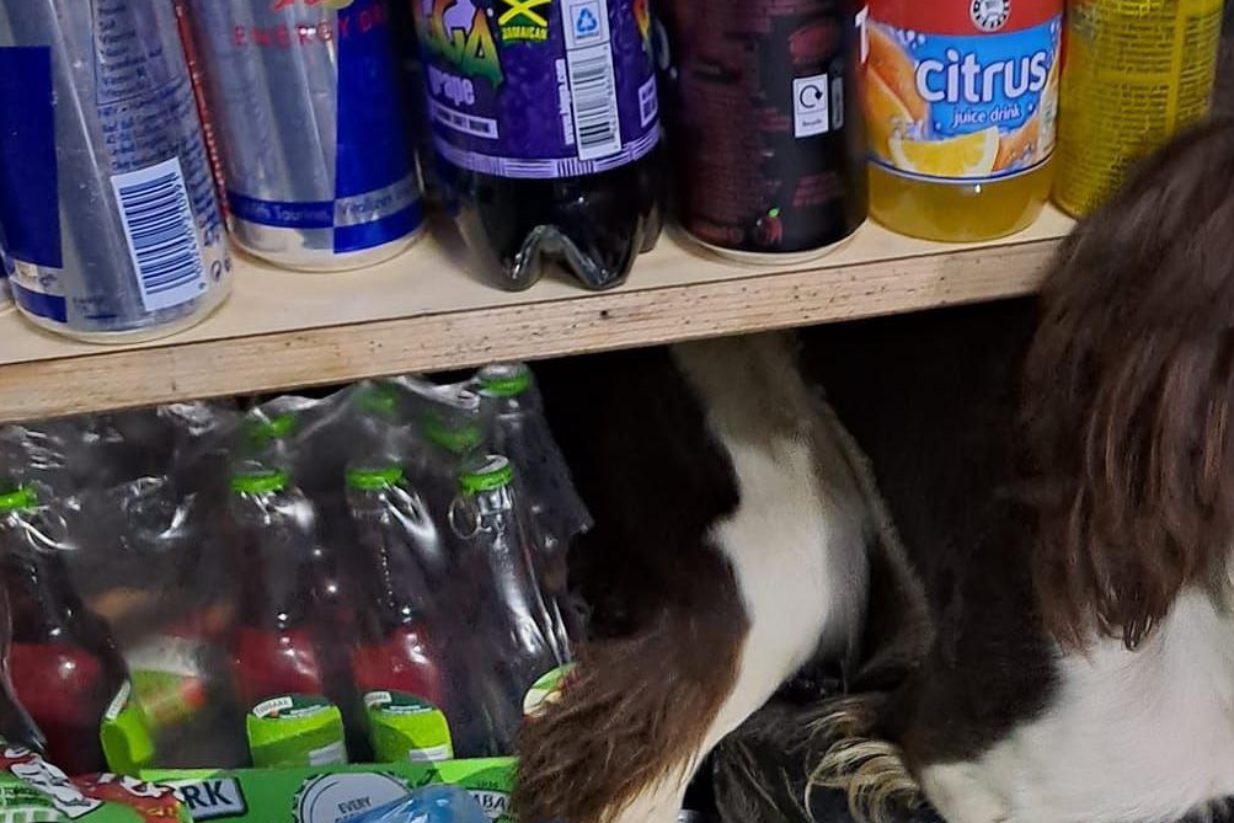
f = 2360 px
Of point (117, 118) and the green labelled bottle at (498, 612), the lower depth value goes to point (117, 118).
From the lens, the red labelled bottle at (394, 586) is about 127.6 centimetres away.
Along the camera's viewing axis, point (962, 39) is 100.6 centimetres out.
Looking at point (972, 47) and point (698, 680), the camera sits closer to point (972, 47).
